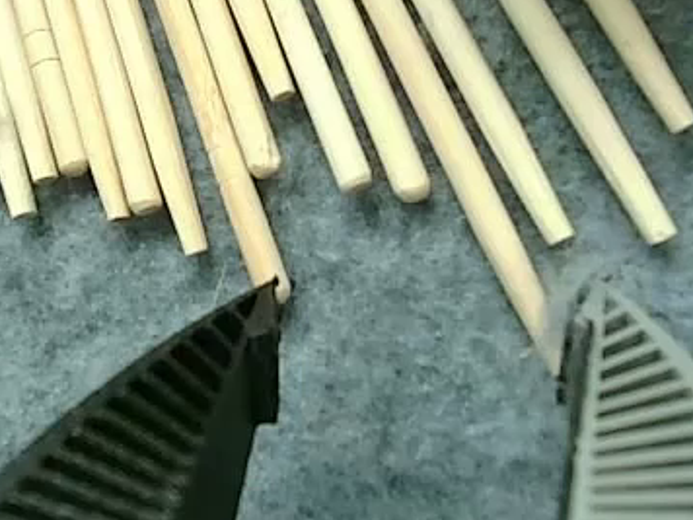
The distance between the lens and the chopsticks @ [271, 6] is 14.2 cm.
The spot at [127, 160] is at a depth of 14.6 cm.
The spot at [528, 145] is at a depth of 13.5 cm.
